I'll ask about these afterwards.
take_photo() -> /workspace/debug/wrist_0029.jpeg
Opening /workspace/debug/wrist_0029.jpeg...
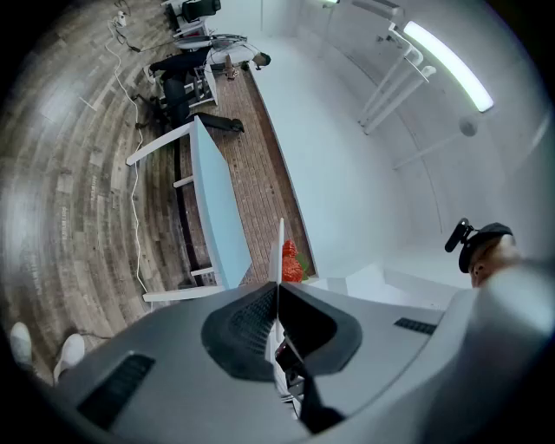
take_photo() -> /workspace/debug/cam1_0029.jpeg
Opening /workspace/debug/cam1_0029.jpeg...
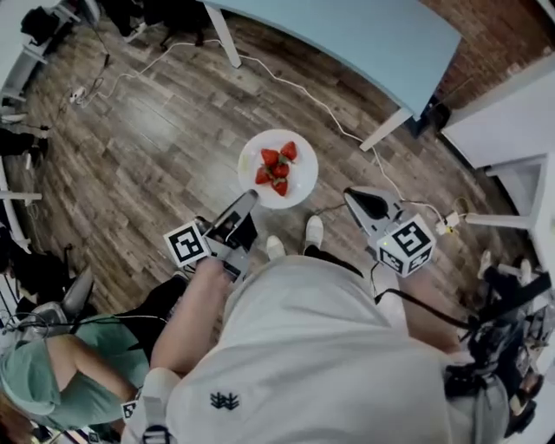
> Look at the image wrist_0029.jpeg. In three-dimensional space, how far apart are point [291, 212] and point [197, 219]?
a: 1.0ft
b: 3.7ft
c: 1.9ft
b
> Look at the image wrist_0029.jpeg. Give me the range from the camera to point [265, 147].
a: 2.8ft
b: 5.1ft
b
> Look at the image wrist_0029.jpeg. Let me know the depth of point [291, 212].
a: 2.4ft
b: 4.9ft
b
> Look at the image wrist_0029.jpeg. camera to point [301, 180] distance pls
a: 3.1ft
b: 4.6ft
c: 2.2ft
b
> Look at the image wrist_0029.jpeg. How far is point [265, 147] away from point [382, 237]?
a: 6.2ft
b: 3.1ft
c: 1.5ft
a
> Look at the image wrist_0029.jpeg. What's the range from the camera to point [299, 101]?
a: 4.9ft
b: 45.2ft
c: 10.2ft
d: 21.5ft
a
